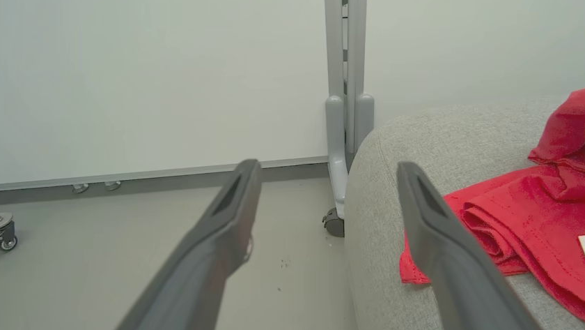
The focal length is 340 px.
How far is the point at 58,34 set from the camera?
2.175 feet

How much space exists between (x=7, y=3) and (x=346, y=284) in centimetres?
81.2

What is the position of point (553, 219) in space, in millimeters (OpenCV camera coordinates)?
(189, 40, 236)

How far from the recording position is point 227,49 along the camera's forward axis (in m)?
0.684

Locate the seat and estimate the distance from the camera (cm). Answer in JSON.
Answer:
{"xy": [427, 325], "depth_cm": 24.8}

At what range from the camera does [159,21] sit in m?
0.651

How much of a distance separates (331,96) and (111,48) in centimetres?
45.3

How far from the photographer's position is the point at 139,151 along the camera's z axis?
0.821m

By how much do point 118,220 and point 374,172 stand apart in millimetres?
679

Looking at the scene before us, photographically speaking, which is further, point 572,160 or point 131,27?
point 131,27

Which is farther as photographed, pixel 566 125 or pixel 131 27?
pixel 131 27

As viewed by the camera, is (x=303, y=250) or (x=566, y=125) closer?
(x=566, y=125)

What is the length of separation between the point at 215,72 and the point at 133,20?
176mm

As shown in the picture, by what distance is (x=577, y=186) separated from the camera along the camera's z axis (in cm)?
24.1

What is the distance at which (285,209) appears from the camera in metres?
0.808

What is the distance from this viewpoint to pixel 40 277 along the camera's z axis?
727 millimetres

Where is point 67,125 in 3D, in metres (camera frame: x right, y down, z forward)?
(-0.496, -0.089, 0.777)

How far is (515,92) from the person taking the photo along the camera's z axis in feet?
2.402
